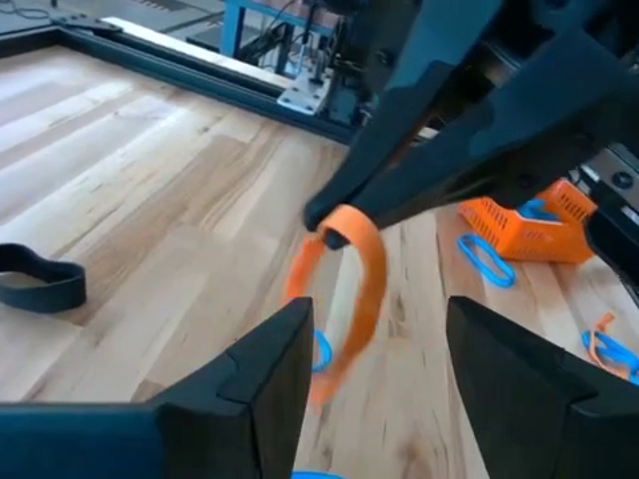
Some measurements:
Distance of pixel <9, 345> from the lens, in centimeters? 22.6
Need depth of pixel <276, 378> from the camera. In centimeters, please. 6.8
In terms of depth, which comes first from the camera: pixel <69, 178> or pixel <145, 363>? pixel <145, 363>
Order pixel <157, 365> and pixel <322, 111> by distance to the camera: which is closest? pixel <157, 365>
